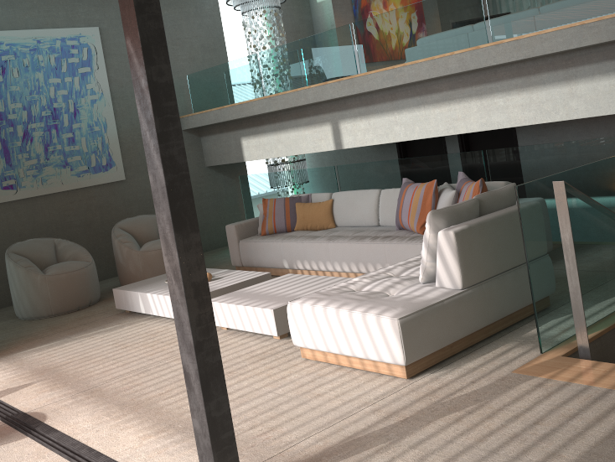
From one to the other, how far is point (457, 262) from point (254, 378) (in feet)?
4.81

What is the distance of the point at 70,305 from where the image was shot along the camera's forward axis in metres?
7.81

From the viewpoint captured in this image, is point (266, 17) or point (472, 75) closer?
point (472, 75)

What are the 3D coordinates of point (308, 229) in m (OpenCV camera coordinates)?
(0.01, -0.02, 8.12)

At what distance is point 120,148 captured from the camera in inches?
385

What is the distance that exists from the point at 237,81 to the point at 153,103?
675 cm

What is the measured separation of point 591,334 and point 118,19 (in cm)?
754

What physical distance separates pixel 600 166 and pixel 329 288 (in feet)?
6.38

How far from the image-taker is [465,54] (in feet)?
21.6

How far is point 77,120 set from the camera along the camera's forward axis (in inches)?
368

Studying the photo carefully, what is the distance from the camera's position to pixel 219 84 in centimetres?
984

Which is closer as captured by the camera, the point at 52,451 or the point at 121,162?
the point at 52,451

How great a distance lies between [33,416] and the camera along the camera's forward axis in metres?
4.74

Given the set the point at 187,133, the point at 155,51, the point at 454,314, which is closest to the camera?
the point at 155,51

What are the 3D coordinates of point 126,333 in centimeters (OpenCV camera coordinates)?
(-158, 89, 653)

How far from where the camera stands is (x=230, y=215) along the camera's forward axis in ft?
35.9

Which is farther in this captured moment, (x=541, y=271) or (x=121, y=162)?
(x=121, y=162)

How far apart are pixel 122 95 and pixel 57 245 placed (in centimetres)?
244

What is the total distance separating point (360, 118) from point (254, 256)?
1.92 metres

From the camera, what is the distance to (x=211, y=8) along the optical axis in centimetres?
1070

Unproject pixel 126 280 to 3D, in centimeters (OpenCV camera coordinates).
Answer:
(-207, 56, 852)

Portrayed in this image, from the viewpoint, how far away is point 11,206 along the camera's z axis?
8.85 metres

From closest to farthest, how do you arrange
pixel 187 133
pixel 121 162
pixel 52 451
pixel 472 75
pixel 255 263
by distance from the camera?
1. pixel 52 451
2. pixel 472 75
3. pixel 255 263
4. pixel 121 162
5. pixel 187 133
